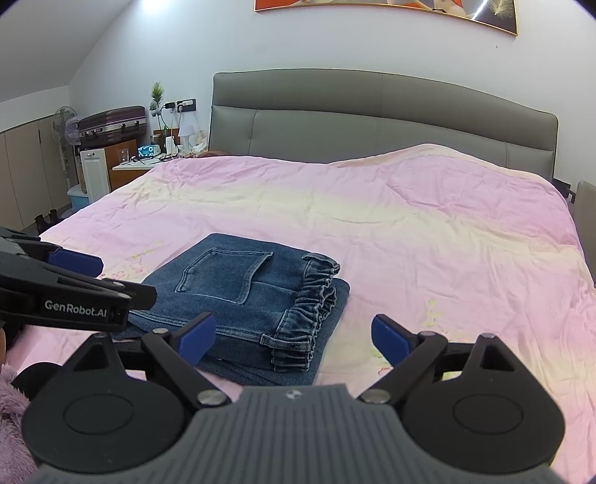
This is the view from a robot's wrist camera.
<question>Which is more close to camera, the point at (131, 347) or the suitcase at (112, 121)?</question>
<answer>point at (131, 347)</answer>
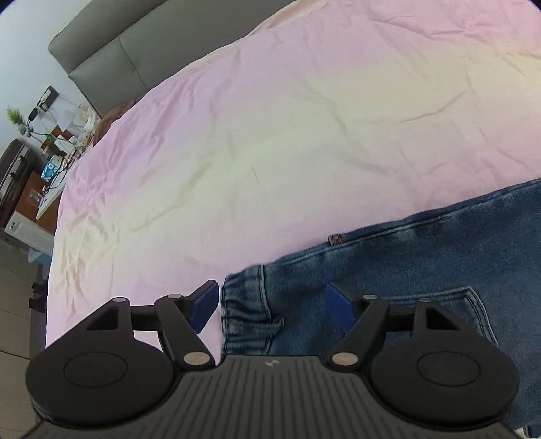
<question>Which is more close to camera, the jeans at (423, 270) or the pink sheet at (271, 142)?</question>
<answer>jeans</answer>
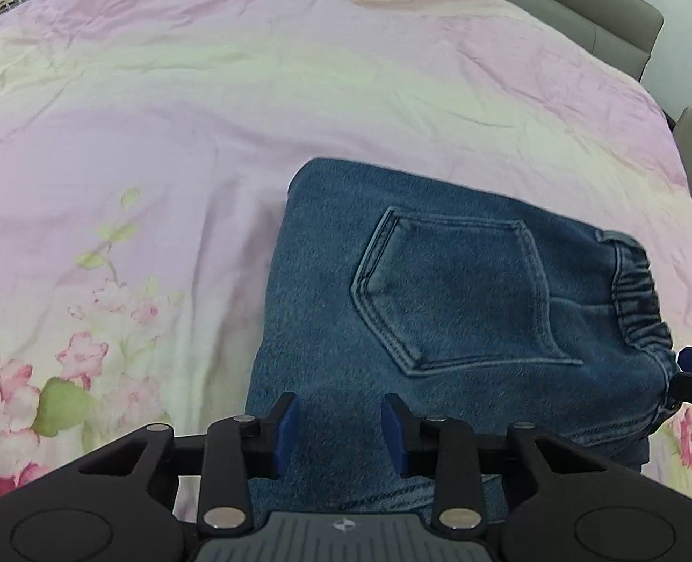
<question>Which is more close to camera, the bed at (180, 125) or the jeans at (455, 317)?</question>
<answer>jeans</answer>
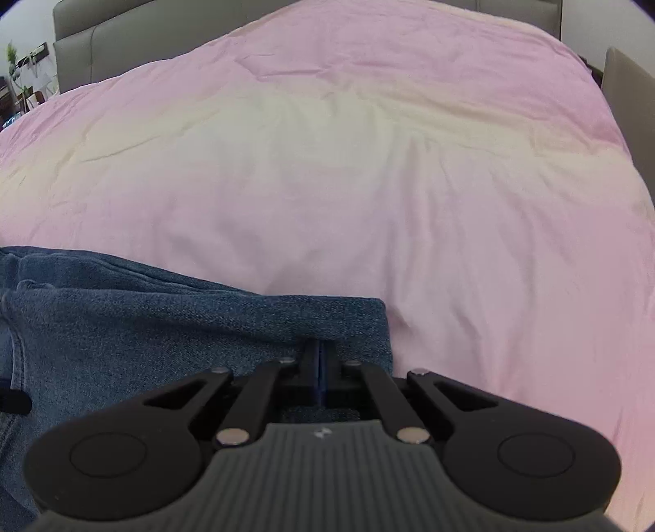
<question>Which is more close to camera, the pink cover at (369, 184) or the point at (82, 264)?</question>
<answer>point at (82, 264)</answer>
